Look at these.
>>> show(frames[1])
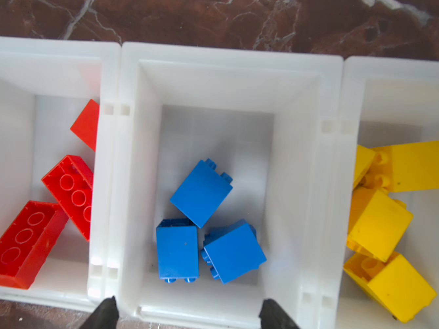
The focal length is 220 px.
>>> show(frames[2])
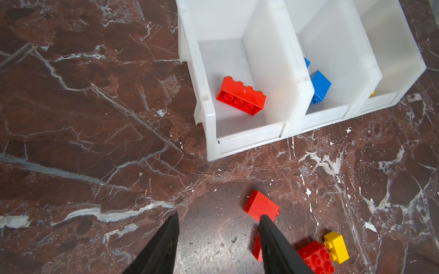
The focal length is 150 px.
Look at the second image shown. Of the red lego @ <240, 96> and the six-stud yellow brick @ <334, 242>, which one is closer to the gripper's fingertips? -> The red lego.
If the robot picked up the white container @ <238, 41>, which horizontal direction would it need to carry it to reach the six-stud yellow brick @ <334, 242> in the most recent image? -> Right.
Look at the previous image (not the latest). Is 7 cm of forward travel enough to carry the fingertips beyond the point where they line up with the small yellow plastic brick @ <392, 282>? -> Yep.
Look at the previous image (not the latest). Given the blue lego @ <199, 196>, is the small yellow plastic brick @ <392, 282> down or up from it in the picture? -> Down.
